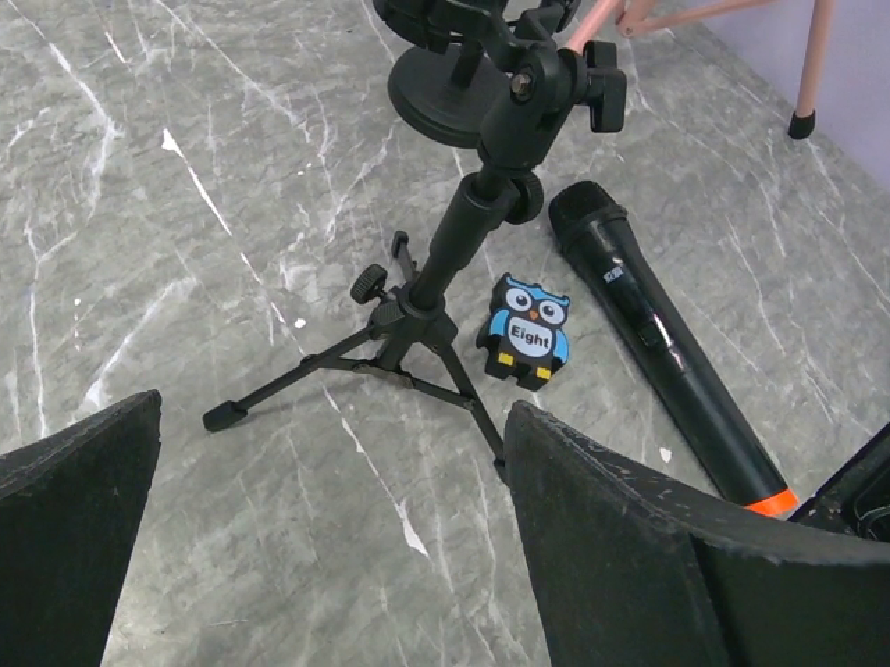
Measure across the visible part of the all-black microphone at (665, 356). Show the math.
True size ~ 3.7 cm
Opposite edges: (642, 370), (694, 339)
Apparent size = sqrt((694 - 642)**2 + (370 - 339)**2) = 61 px
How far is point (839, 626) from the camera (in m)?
0.05
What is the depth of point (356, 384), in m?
0.36
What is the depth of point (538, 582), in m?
0.12
